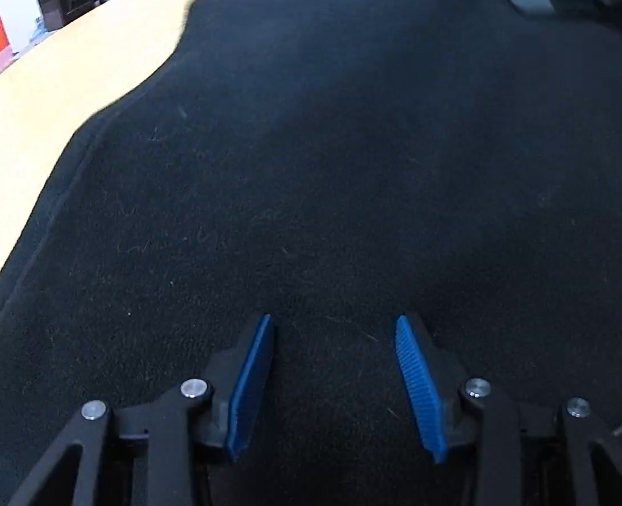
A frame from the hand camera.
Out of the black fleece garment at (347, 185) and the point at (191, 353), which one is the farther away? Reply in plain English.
Looks like the black fleece garment at (347, 185).
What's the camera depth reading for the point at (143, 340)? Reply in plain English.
It's roughly 11.2 cm from the lens.
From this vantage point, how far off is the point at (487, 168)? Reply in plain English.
It's 13.2 cm away.
